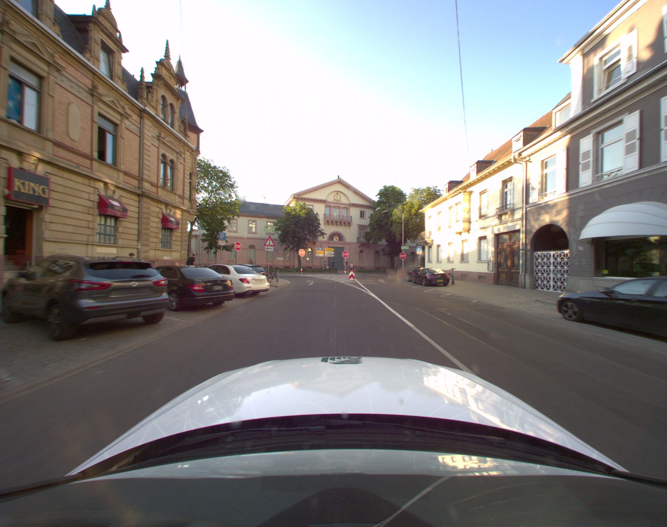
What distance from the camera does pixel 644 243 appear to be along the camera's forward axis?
1040 centimetres

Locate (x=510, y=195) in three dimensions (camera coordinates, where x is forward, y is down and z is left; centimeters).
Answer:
(1695, -445, -1168)

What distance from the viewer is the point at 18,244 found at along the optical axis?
405 inches

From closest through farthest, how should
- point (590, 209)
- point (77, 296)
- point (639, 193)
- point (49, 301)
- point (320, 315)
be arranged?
1. point (77, 296)
2. point (49, 301)
3. point (320, 315)
4. point (639, 193)
5. point (590, 209)

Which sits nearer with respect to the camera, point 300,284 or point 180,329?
point 180,329

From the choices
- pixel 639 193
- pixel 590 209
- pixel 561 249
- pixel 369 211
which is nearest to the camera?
pixel 639 193

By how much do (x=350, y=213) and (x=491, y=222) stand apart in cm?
3321

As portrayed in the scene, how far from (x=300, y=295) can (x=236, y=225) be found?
1346 inches

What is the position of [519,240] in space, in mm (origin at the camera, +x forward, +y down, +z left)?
(16092, -1352, -11679)

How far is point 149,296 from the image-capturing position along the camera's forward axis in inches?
215

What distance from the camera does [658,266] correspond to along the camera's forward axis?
32.6 feet

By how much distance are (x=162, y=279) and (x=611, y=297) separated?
35.4 feet

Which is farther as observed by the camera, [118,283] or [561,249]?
[561,249]

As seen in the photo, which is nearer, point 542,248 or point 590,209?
point 590,209

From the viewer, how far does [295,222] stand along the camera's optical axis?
39.0 meters

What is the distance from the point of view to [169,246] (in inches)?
690

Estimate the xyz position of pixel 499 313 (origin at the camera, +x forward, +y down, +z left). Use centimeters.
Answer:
(821, 167, -530)

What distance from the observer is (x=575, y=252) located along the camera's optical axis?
12.1 m

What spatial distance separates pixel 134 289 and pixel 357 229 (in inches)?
1814

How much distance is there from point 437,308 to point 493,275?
12147mm

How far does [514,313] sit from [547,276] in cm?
819

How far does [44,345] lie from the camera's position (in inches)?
173

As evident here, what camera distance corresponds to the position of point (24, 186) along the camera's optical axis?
909 cm
